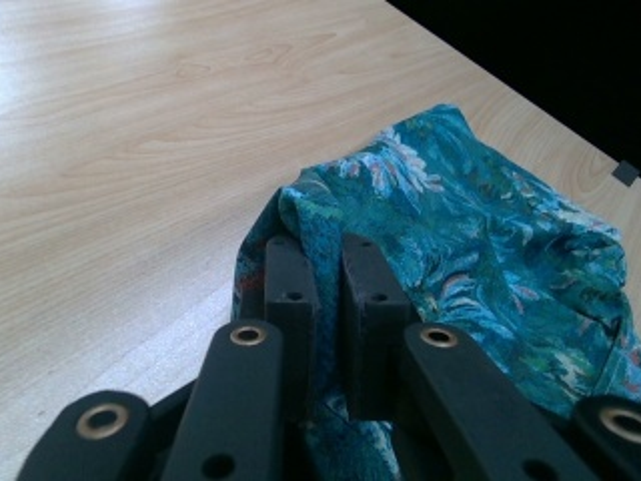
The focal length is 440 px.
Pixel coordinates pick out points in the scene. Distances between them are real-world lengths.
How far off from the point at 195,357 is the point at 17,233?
0.105 metres

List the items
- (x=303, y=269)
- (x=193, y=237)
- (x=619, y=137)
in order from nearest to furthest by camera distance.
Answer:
(x=303, y=269) < (x=193, y=237) < (x=619, y=137)

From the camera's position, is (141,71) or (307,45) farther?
(307,45)

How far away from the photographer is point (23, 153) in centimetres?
22.2

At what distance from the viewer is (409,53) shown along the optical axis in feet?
1.570

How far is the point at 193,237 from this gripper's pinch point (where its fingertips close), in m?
0.136

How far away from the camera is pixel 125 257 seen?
208 millimetres

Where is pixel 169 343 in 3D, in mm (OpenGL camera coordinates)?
(-69, -47, -191)

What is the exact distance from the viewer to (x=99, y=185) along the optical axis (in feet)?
0.748

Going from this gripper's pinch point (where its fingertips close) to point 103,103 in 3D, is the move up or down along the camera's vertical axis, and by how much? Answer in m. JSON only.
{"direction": "up", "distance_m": 0.096}

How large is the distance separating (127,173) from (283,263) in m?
0.185

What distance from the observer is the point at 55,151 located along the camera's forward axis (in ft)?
0.755

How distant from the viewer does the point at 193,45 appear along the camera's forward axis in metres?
0.343

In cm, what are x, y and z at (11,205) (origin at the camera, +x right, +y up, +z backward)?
(-15.4, 1.7, -20.1)

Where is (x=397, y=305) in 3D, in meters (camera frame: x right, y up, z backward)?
(0.013, -0.012, -0.079)

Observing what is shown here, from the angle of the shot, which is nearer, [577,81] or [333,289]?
[333,289]

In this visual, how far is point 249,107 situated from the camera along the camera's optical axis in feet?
1.046

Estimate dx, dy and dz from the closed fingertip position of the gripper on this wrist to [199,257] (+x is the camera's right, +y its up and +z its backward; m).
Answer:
(-0.063, -0.002, -0.110)

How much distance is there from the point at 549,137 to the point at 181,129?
1.249ft

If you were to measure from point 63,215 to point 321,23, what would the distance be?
34.8 cm

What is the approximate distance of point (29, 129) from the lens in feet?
0.764

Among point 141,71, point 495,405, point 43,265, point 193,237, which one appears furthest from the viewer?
point 141,71

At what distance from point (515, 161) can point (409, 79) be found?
12.8 centimetres

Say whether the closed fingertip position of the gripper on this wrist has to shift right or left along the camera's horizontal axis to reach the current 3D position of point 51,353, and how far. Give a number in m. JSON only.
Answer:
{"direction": "left", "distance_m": 0.110}

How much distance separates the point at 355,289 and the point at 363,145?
0.890 feet

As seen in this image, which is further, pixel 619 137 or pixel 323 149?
pixel 619 137

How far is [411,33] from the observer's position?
514 millimetres
